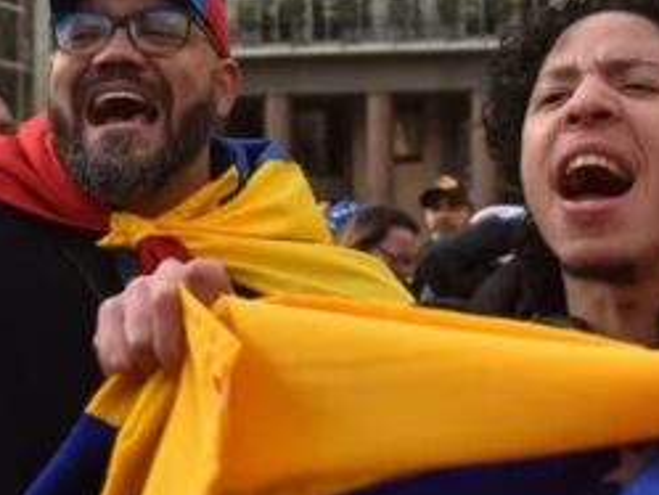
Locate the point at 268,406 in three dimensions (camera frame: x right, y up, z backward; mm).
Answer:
(-70, -186, -2009)

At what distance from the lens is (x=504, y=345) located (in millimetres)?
1954

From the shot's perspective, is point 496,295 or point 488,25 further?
point 488,25

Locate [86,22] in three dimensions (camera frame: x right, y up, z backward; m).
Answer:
(-0.42, 0.39, -2.96)

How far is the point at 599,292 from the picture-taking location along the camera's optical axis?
2.36m

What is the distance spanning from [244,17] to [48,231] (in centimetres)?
4625

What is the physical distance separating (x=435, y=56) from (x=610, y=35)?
150ft

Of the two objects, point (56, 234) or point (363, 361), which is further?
point (56, 234)

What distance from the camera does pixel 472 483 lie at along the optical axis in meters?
2.01

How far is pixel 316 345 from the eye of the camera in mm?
2033

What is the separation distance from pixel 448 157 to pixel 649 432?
4960 centimetres

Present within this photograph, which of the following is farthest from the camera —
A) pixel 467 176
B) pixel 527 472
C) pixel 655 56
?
pixel 467 176

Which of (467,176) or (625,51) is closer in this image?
(625,51)

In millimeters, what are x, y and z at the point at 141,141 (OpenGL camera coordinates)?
(-317, 180, -2905)

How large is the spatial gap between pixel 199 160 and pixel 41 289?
1.45ft

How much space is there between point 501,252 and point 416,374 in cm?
83

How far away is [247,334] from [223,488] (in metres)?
0.18

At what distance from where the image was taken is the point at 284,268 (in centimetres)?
303

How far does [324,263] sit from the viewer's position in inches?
123

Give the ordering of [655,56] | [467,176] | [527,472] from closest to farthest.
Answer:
[527,472] → [655,56] → [467,176]

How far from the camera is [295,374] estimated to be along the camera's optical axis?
6.62ft

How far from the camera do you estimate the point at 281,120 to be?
48.9 metres

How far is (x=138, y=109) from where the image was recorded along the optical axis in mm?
2970
